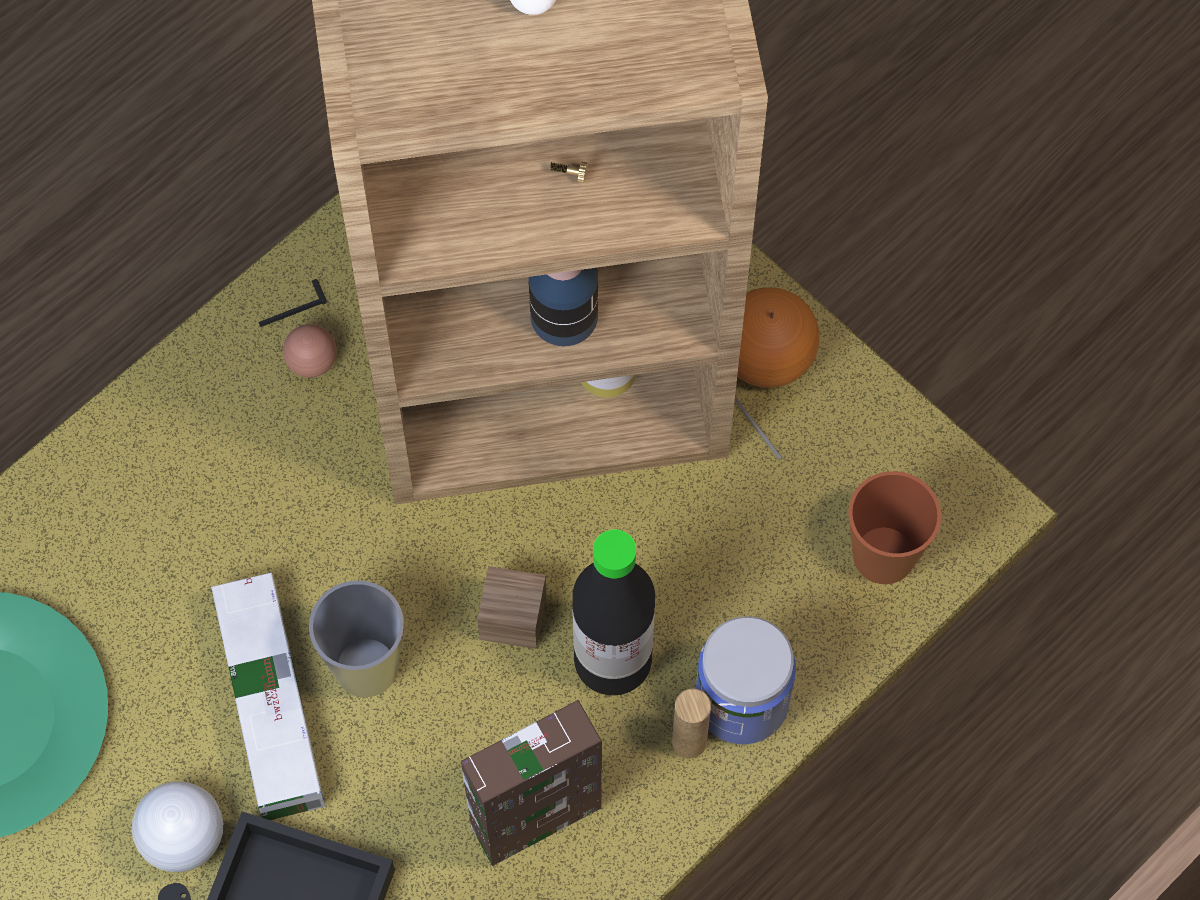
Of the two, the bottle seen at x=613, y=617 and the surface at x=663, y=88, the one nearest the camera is the surface at x=663, y=88.
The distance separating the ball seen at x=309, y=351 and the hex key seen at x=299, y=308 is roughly 0.07 m.
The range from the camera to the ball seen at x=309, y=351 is 2.18 m.
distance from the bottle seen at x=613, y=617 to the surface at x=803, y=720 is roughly 0.22 m
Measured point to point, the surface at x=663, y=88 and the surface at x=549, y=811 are 0.59 m apart.
